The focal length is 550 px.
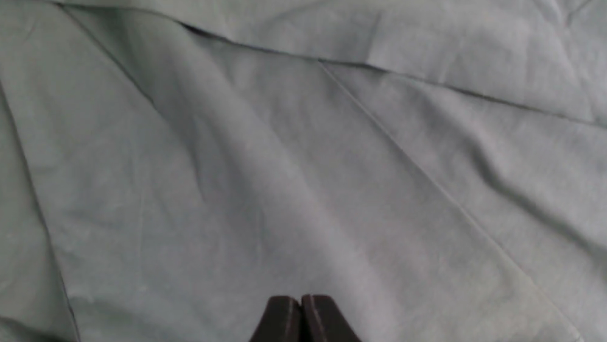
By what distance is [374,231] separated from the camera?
290mm

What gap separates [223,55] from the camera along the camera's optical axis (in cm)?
30.4

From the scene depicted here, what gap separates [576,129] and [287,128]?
0.508ft

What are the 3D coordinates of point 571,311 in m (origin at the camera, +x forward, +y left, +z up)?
(0.287, -0.137, -0.072)

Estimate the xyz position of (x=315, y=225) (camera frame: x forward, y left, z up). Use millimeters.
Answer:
(288, -6, -29)

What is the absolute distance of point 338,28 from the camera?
310 millimetres

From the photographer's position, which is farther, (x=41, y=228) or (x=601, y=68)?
(x=601, y=68)

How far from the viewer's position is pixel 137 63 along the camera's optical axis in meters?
0.300

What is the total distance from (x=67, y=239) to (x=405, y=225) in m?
0.176

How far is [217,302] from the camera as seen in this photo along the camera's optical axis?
0.915 feet

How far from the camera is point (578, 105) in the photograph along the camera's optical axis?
30.7 cm

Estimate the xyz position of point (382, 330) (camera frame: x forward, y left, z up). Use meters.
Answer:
(0.280, -0.040, -0.081)

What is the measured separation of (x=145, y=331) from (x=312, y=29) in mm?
183

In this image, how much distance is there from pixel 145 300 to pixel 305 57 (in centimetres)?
15.5

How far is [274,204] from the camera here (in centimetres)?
28.8

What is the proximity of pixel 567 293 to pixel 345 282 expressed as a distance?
114 millimetres

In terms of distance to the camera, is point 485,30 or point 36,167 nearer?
point 36,167

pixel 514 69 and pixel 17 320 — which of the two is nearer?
pixel 17 320

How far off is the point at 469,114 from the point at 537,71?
4.5 centimetres

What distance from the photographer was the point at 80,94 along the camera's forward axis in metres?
0.297

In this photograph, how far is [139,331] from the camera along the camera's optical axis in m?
0.270
